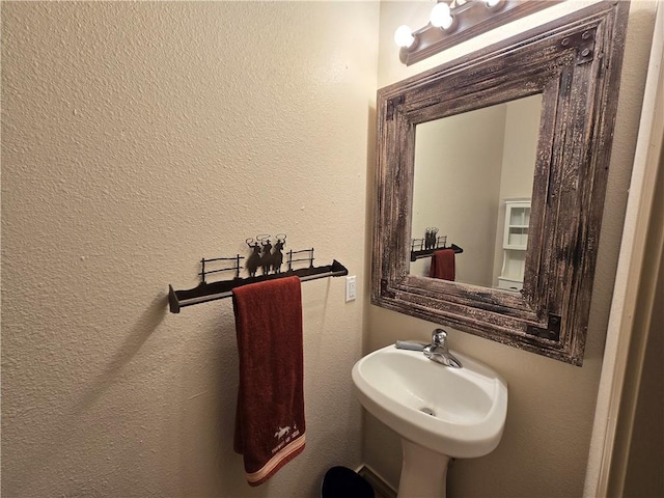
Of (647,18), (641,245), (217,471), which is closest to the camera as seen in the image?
(641,245)

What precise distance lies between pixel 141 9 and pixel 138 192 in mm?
431

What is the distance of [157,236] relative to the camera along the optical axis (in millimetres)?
678

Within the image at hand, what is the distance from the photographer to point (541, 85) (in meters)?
0.78

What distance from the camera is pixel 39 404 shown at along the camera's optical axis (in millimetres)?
566

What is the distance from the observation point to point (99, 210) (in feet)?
1.96

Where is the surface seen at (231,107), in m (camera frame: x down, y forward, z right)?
(-0.42, 0.77, -0.30)

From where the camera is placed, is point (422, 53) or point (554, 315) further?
point (422, 53)

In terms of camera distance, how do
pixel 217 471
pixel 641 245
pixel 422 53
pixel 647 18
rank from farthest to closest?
1. pixel 422 53
2. pixel 217 471
3. pixel 647 18
4. pixel 641 245

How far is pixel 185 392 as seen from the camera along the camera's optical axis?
77cm

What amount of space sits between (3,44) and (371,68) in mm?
1110

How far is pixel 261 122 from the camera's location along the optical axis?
83 centimetres

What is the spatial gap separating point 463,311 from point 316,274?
22.3 inches

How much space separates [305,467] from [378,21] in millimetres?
1964

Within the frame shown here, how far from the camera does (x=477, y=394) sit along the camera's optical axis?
88 centimetres

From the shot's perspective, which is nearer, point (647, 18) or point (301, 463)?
point (647, 18)

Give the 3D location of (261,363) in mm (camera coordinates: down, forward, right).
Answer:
(354, 800, -216)

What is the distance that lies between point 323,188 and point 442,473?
3.64 ft

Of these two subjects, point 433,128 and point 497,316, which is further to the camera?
point 433,128

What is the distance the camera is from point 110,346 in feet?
2.10

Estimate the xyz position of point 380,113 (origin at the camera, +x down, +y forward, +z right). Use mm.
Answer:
(-594, 1139, 212)

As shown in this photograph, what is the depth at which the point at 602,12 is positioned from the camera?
2.19 ft

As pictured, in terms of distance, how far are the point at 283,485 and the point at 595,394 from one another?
1.12m
